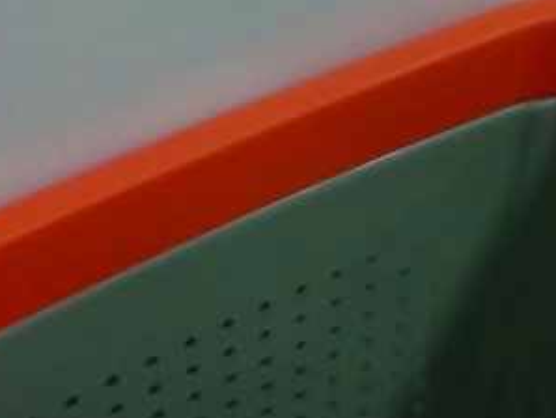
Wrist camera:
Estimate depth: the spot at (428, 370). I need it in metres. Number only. 0.328
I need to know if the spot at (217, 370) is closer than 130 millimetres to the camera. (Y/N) N
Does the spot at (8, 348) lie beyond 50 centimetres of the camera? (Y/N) N
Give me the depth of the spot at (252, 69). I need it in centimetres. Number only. 23.7
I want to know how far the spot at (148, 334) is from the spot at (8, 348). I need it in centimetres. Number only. 3.4
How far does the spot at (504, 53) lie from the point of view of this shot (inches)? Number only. 10.3
